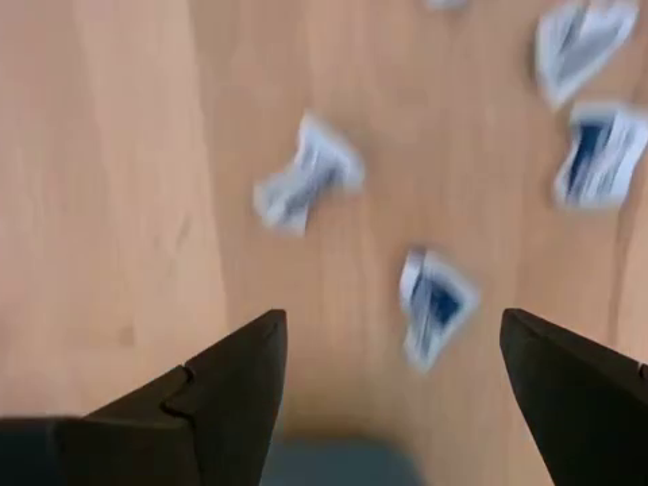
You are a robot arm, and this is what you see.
Point <636, 73> is how far from the camera? (Unit: cm) 17.6 cm from the camera.
Judge whether point <205, 161> lies more than 40 cm away from the camera. Reply YES or NO. NO
Is point <575, 389> farther from the camera than point <573, 276>, or is it the other way around? Point <573, 276>, it's more distant.
From point <636, 73>, how far is point <4, 234>? (Unit: cm) Approximately 29.2 cm.
Tell me how far into the scene point <536, 162> sits, measured from the camera. (Unit: cm) It's 18.7 cm away.
Work out how far point <513, 239> is from the camera's viewpoint. (Unit: cm) Its depth is about 19.6 cm.
Quick one: depth of point <4, 234>? (Unit: cm) Around 21.3 cm.
